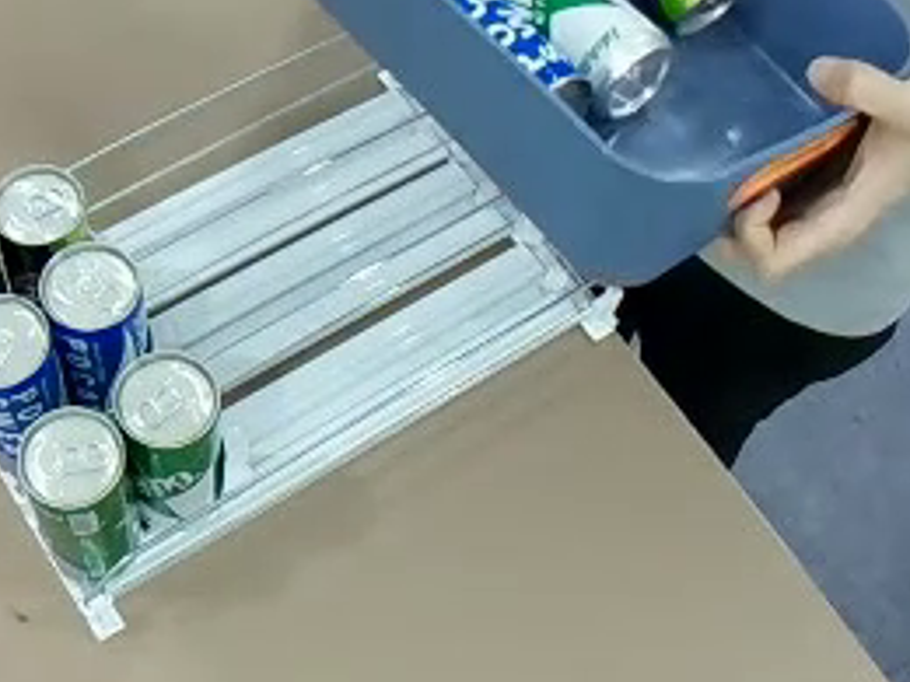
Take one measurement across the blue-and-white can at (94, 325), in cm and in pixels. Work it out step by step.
Real span ~ 4.8 cm
Edges: (54, 338), (145, 311)
Span in the image = sqrt((145 - 54)**2 + (338 - 311)**2) = 95 px
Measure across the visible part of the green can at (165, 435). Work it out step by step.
Real span ~ 4.6 cm
Edges: (126, 438), (220, 431)
Span in the image = sqrt((220 - 126)**2 + (438 - 431)**2) = 94 px
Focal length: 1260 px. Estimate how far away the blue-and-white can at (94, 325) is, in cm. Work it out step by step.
Distance from the camera = focal length * real span / span in the image = 1260 * 4.8 / 95 = 63.7 cm
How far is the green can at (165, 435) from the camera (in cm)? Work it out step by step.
Distance from the camera = focal length * real span / span in the image = 1260 * 4.6 / 94 = 61.7 cm
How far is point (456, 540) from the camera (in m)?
0.74
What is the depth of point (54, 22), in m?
0.87
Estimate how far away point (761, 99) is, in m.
0.63
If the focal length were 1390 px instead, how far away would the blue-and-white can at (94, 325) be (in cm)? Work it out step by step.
Distance from the camera = focal length * real span / span in the image = 1390 * 4.8 / 95 = 70.2 cm
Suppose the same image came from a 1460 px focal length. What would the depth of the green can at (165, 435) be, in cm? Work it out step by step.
Distance from the camera = focal length * real span / span in the image = 1460 * 4.6 / 94 = 71.4 cm
